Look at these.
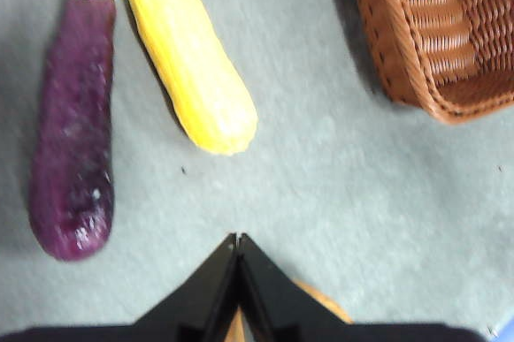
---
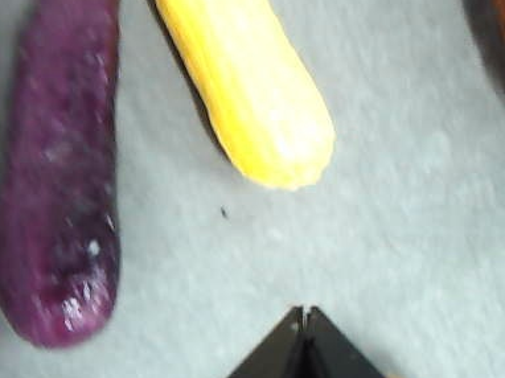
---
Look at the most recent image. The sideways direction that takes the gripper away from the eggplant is right.
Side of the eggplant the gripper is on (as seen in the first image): right
